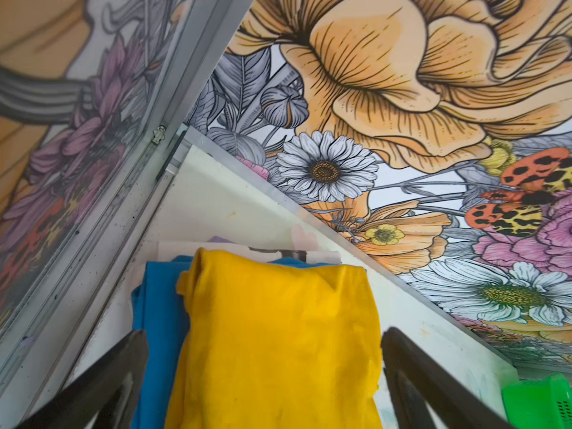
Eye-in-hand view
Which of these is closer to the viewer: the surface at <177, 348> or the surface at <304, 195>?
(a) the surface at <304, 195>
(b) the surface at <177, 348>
b
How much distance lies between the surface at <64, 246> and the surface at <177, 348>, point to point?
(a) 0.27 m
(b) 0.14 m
b
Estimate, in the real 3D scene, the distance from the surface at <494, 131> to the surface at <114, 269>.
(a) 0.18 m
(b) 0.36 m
b
